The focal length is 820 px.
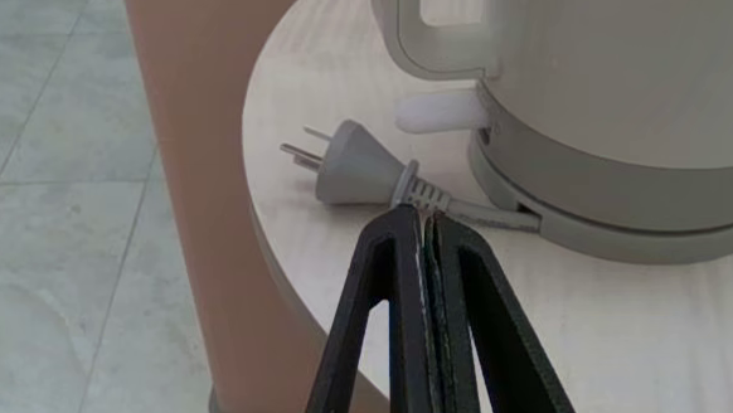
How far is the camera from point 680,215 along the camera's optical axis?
31.6 cm

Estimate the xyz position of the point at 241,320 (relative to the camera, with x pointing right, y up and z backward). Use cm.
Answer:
(-15.8, -14.2, -100.9)

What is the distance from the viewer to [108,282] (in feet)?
4.474

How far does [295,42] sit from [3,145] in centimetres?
137.6

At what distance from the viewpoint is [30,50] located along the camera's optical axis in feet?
6.349

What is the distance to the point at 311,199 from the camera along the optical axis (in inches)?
14.17

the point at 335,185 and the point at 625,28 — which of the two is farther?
the point at 335,185

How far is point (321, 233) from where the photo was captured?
343mm

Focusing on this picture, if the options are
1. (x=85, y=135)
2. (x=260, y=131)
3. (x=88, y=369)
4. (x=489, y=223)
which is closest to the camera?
(x=489, y=223)

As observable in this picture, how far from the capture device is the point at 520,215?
342 millimetres

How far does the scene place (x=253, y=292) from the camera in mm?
979

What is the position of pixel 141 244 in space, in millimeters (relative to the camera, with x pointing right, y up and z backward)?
(-398, -68, -1435)

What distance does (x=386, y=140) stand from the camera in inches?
15.45

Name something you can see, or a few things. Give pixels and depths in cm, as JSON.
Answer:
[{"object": "kettle", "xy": [675, 3], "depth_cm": 27.1}]

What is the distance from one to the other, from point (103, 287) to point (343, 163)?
1118mm

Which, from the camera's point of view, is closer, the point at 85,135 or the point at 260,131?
the point at 260,131

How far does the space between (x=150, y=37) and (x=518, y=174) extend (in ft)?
1.668

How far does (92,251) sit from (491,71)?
48.31 inches
